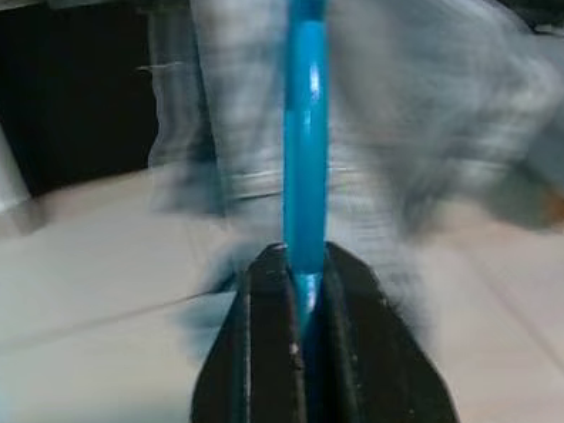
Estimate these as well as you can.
Measured in 3D, the distance from point (315,204) to point (210,359) is 0.030 m.
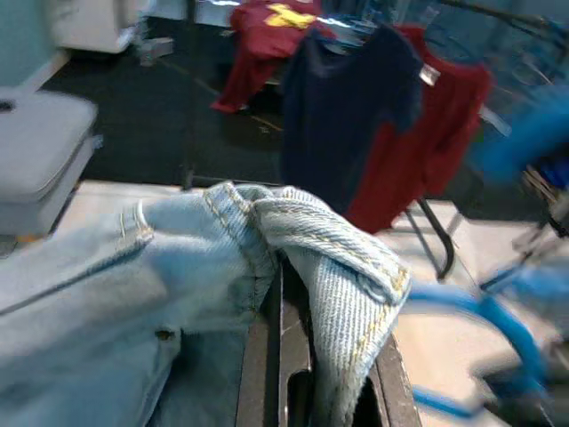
Measured in 3D, the distance from point (323,321) to point (371,383) is 0.013 m.
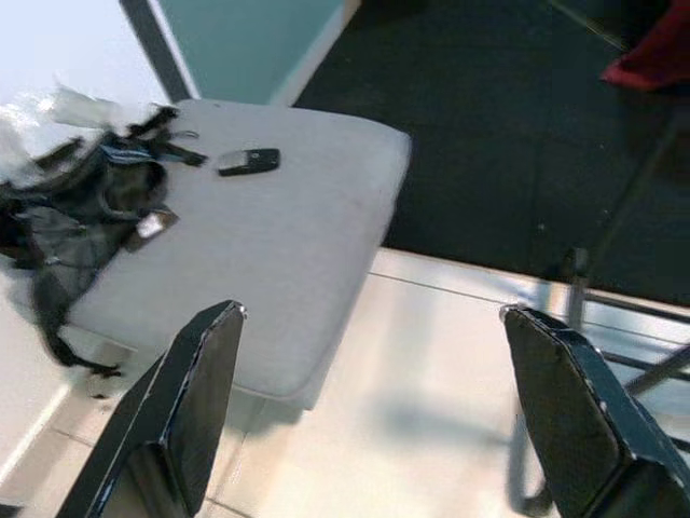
Measured in 3D, the distance from point (344,413) to point (382,344) is 0.147 m.
